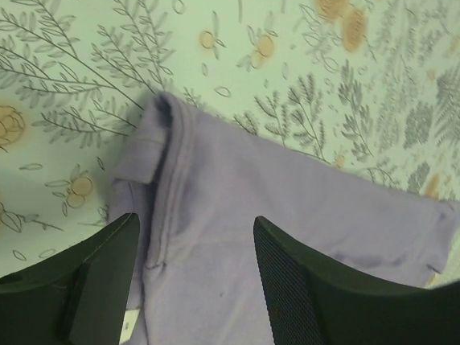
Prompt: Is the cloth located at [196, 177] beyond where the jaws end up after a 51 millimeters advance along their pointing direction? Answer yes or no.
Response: No

